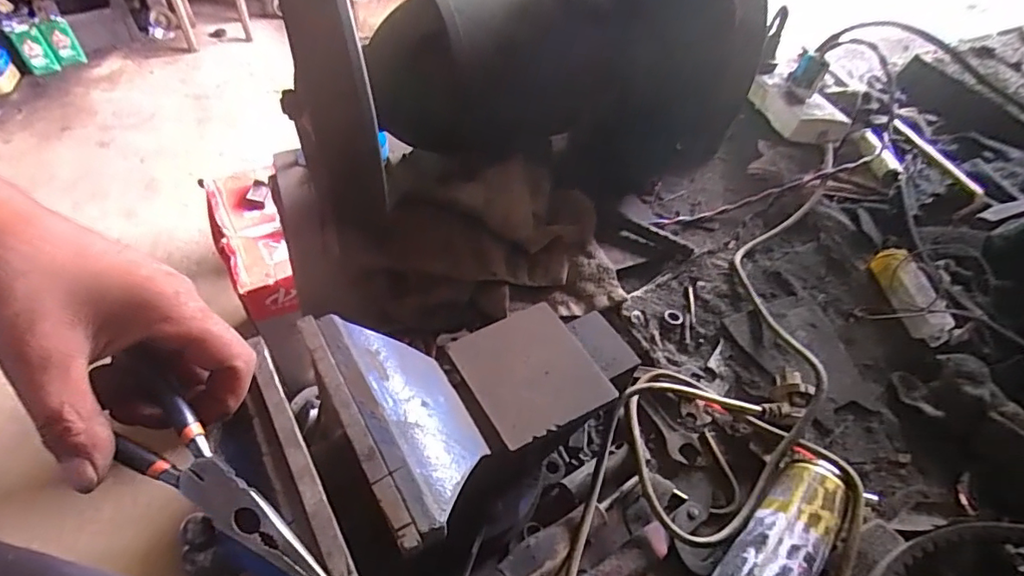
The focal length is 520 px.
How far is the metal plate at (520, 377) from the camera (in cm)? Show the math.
Endpoints: (466, 405), (585, 347)
True span ≈ 9.0 cm
Span in pixels = √((585 - 466)² + (405 - 347)²) = 132 px
Distance = focal length · true span / span in pixels = 520 · 9.0 / 132 = 35.5 cm
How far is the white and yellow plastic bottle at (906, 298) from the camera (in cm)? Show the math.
Endpoints: (879, 251), (944, 345)
True span ≈ 11.3 cm
Span in pixels = √((944 - 879)² + (345 - 251)²) = 114 px
Distance = focal length · true span / span in pixels = 520 · 11.3 / 114 = 51.5 cm
